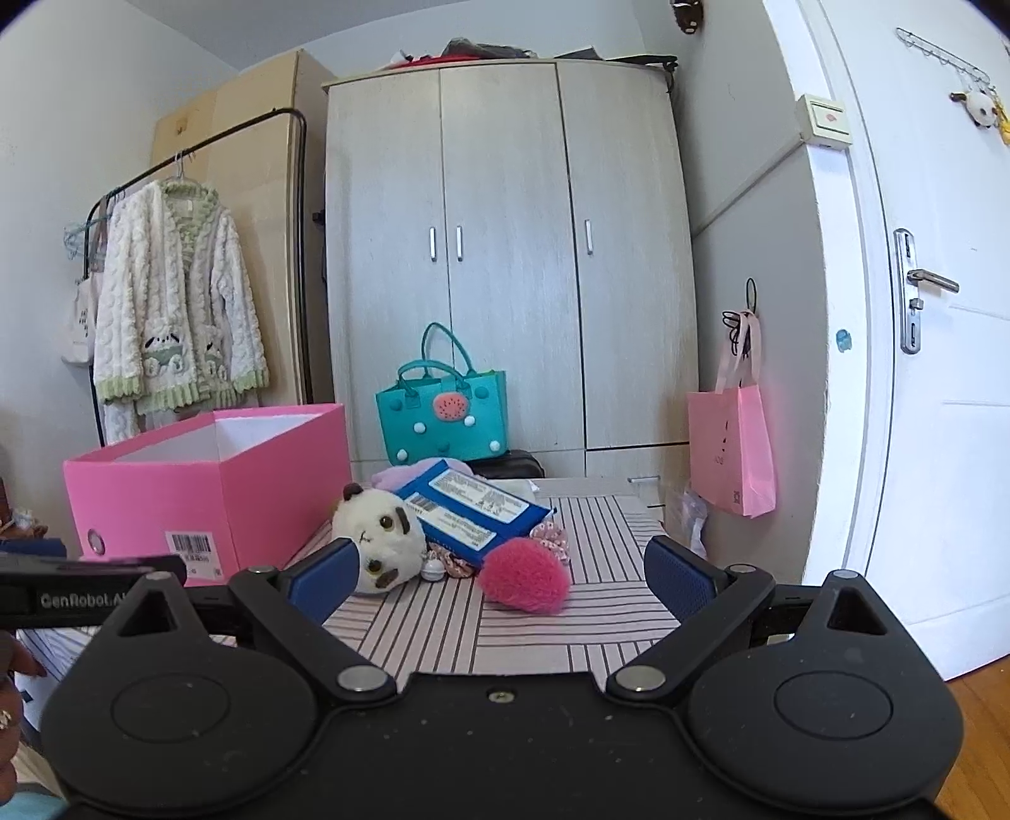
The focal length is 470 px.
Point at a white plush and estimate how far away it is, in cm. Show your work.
Pixel: (377, 519)
Edge pixels: (356, 483), (399, 583)
Size in pixels = √((399 − 356)² + (583 − 483)²) = 109 px
Physical size ≈ 7.8 cm
Depth = focal length × physical size ÷ size in pixels = 470 × 7.8 ÷ 109 = 33.6 cm
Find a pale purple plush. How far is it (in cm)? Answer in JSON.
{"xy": [391, 474], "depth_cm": 45.8}
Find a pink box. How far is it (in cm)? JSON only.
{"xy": [233, 491], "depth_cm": 29.0}
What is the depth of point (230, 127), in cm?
121.3
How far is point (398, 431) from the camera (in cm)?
110.9
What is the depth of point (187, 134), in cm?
124.0
